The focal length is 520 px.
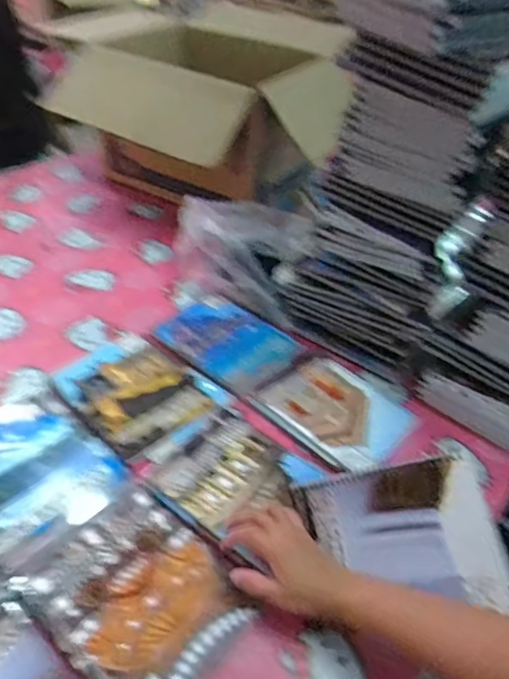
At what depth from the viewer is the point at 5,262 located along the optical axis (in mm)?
949

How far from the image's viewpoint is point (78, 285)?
0.925 metres

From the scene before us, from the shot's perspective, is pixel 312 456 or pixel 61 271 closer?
pixel 312 456

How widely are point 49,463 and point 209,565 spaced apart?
233 mm

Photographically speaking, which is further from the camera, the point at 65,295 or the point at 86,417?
the point at 65,295

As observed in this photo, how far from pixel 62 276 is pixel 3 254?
132 mm

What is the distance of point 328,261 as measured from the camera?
813mm

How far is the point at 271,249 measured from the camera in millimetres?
964

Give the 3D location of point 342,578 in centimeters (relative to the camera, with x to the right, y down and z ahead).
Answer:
(8.3, 22.5, 50.4)

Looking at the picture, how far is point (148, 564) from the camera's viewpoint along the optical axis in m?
0.564

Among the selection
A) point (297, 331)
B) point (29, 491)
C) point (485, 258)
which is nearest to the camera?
point (29, 491)

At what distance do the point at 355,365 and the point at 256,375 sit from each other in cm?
16.3

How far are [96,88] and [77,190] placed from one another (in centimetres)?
21.6

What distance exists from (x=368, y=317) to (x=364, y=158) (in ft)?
0.799

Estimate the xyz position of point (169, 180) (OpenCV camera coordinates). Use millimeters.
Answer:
(-196, -366, 1190)

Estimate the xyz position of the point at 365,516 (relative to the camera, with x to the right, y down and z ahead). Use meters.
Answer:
(0.118, 0.188, 0.564)

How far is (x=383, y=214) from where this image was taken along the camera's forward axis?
706 millimetres

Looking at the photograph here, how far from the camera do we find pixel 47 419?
685mm

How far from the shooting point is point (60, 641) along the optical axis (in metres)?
0.502

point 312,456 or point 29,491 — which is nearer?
point 29,491

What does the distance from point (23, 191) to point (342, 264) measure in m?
0.763

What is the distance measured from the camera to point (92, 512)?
0.597m

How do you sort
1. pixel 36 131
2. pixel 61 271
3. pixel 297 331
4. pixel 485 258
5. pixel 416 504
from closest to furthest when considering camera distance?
pixel 416 504 → pixel 485 258 → pixel 297 331 → pixel 61 271 → pixel 36 131
